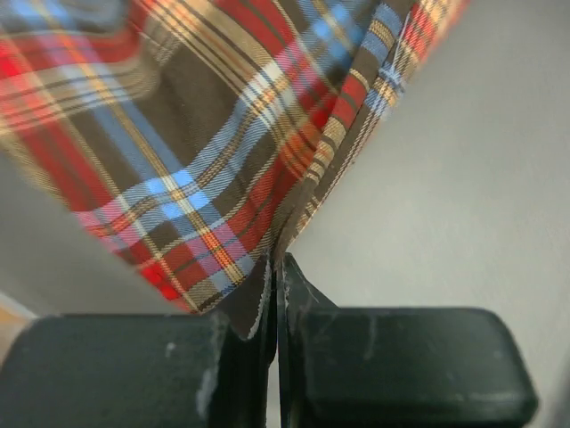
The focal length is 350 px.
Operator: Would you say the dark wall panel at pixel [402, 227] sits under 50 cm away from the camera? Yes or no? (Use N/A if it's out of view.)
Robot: N/A
